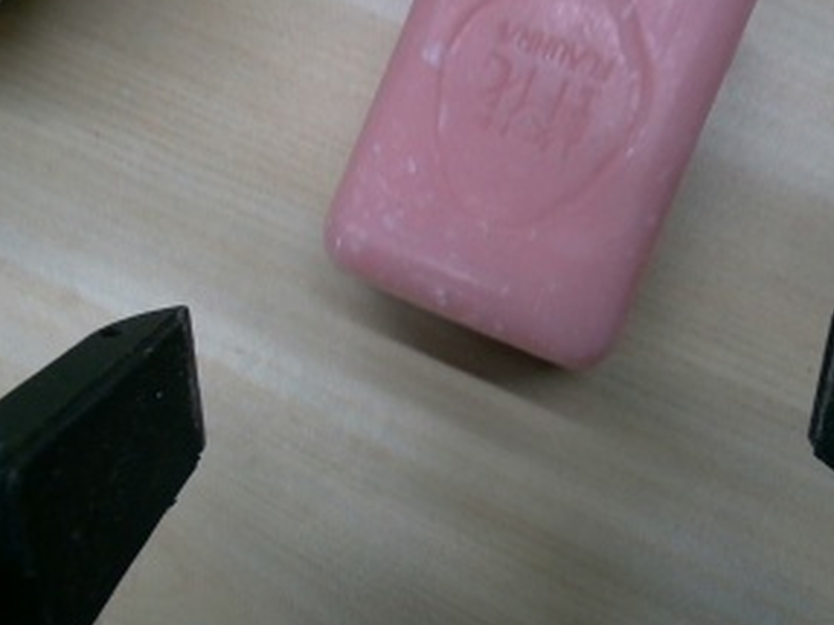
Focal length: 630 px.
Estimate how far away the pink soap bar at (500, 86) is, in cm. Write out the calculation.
Real size ≈ 5.0 cm
Endpoints: (399, 44), (683, 162)
Size in pixels = sqrt((683 - 399)^2 + (162 - 44)^2) = 308 px
Distance = focal length * real size / size in pixels = 630 * 5.0 / 308 = 10.2 cm
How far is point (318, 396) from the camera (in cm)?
13.6
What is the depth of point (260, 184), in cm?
13.7
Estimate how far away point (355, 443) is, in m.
0.135
